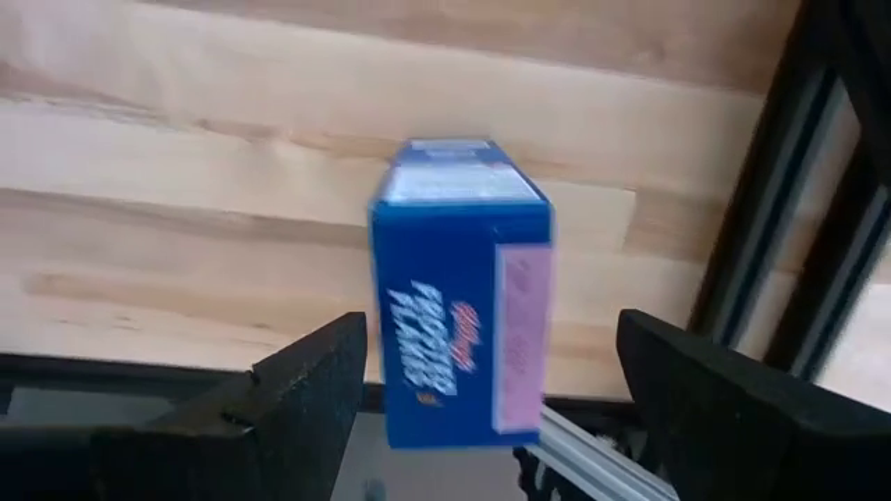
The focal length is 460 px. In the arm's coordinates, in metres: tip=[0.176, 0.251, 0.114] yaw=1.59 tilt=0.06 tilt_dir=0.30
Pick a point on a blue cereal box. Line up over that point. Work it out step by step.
Blue cereal box: pixel (460, 284)
Spot straight below the gripper: (500, 316)
Offset right in the picture ≈ -0.011 m
Offset up in the picture ≈ 0.009 m
Picture right, in the arm's axes = (cos(yaw), sin(yaw)) = (cos(1.59), sin(1.59)) = (-0.019, 1.000)
Picture up, in the arm's axes = (-sin(yaw), cos(yaw)) = (-1.000, -0.019)
Move = offset right × picture right + offset up × picture up = -0.011 × (-0.019, 1.000) + 0.009 × (-1.000, -0.019) = (-0.009, -0.011) m
New position = tip + move = (0.176, 0.251) + (-0.009, -0.011) = (0.167, 0.240) m
Length of the move = √((-0.009)² + (-0.011)²) = 0.014 m
Already lined up (within 0.02 m)? 0.014 < 0.02, so yes
